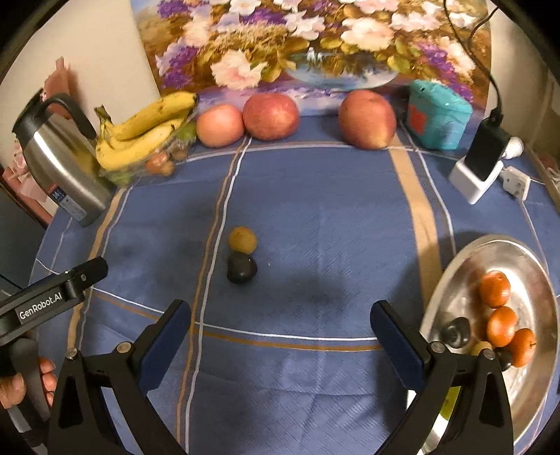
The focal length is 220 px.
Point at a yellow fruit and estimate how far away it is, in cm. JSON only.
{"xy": [242, 240], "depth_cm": 18.4}
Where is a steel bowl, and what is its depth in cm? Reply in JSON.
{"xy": [455, 297], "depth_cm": 13.6}
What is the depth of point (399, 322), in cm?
7.8
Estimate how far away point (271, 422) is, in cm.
12.2
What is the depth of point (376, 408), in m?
0.113
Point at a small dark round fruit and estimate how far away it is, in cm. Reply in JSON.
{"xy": [242, 266], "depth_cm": 17.5}
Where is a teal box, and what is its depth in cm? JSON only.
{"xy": [438, 116], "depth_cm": 17.9}
